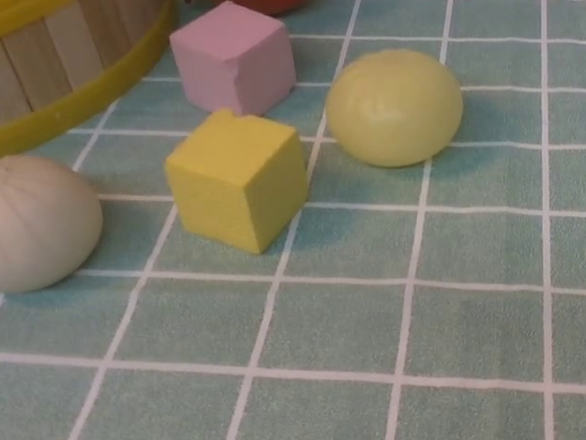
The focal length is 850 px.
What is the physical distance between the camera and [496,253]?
0.302 metres

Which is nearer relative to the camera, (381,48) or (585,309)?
(585,309)

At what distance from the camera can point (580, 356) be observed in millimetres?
266

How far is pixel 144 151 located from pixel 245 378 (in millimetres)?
130

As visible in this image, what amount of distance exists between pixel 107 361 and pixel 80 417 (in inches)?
0.83

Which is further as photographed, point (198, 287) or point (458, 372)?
point (198, 287)

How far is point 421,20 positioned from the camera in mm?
418

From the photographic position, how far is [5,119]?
0.374m

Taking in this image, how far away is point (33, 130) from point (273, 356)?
0.162m

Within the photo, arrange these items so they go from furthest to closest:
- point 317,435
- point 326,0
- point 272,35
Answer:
1. point 326,0
2. point 272,35
3. point 317,435

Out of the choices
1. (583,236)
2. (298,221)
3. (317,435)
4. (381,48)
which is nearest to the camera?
(317,435)

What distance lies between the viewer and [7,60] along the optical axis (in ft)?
1.181

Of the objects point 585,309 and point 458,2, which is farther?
point 458,2

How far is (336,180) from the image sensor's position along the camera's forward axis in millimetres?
343

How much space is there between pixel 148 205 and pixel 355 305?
10.0 cm

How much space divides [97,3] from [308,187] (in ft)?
0.407

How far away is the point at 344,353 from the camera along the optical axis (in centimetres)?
28.2

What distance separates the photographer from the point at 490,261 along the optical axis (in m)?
0.300

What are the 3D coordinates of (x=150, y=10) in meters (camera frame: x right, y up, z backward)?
(-0.065, 0.097, -0.409)

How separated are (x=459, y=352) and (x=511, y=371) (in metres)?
0.018

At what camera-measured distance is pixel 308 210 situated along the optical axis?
1.093ft

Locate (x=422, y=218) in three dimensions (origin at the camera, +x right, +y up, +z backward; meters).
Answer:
(0.049, 0.001, -0.321)

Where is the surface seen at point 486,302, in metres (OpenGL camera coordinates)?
(0.066, -0.029, -0.287)
